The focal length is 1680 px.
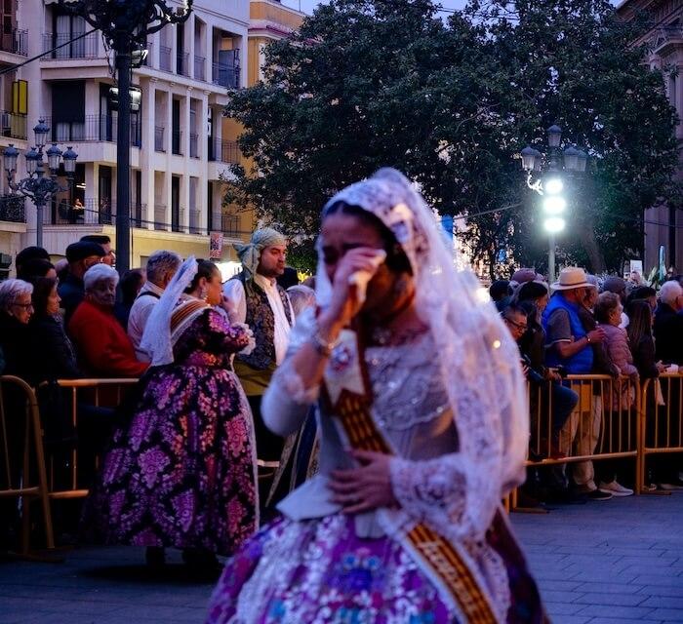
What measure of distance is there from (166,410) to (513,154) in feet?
119

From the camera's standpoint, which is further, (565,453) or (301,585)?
(565,453)

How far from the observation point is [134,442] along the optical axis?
30.0ft

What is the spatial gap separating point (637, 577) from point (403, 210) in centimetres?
590

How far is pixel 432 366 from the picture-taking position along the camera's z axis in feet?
13.1

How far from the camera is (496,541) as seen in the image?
4.12 metres

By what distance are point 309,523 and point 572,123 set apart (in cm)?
4196

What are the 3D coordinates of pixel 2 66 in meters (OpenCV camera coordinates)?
(-11.91, -8.62, 58.88)

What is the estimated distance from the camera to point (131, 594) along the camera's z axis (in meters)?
8.68

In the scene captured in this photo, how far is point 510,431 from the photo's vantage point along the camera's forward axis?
4.12 meters

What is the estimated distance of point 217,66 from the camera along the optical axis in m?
65.1

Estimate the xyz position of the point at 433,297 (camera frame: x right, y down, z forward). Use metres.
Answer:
(0.22, -0.03, 4.02)

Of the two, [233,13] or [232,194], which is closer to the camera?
[232,194]

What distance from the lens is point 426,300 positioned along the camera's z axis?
4008 mm

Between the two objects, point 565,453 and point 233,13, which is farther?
point 233,13

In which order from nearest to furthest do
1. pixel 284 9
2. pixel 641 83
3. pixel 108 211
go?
pixel 641 83 → pixel 108 211 → pixel 284 9

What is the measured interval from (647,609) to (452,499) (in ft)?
15.3

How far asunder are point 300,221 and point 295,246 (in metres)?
1.57

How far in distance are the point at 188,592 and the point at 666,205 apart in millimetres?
43187

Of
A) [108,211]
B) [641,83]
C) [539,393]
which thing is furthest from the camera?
[108,211]

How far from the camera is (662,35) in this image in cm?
6475

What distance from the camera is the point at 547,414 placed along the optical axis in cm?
1371

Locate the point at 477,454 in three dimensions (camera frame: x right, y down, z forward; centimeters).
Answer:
(32, 34, 398)
